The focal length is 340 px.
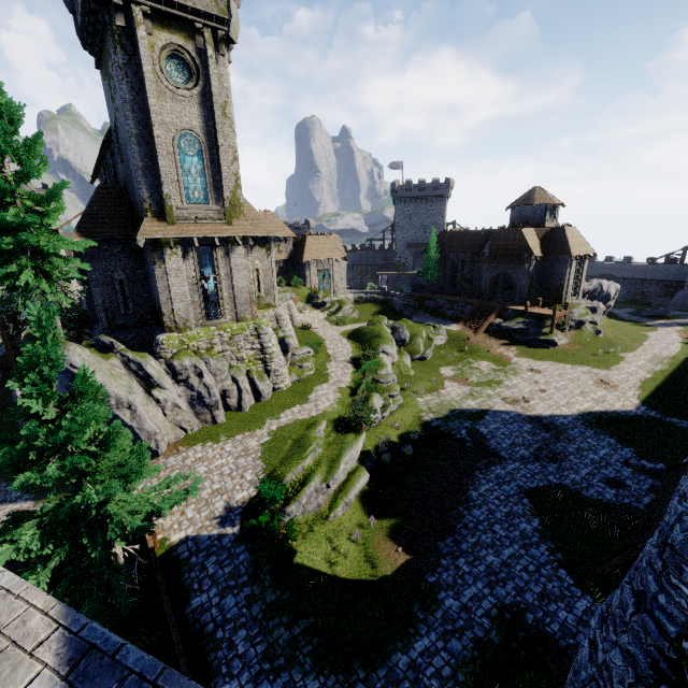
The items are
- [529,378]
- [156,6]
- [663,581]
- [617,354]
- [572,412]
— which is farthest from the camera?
[617,354]

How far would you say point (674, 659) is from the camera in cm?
539

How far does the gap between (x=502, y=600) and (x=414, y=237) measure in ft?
213

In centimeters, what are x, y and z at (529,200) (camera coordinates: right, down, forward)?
(2294, -1776, 4256)

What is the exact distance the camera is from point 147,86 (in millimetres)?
17500

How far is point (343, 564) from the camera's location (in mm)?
14086

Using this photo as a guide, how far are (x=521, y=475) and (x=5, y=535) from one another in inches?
859

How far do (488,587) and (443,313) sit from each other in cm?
3620

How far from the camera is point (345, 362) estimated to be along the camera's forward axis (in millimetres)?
29672

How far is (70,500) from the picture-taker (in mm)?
10477

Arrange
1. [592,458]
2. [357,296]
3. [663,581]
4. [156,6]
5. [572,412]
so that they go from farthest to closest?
[357,296] > [572,412] > [592,458] > [156,6] > [663,581]

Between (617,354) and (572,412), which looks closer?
(572,412)

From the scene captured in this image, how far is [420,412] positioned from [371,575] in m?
13.3

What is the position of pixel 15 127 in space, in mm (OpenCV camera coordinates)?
(-14052, -9268, 14719)

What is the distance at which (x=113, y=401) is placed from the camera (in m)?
17.2

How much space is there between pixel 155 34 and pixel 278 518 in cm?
2434

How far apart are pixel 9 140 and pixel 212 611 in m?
20.2

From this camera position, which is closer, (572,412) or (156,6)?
(156,6)

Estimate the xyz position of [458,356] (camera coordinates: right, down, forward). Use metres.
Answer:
(12.19, 1.32, 36.62)

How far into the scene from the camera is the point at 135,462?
35.9 ft

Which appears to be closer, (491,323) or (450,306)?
(491,323)

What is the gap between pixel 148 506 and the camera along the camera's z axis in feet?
36.3

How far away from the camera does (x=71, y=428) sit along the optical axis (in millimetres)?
9195
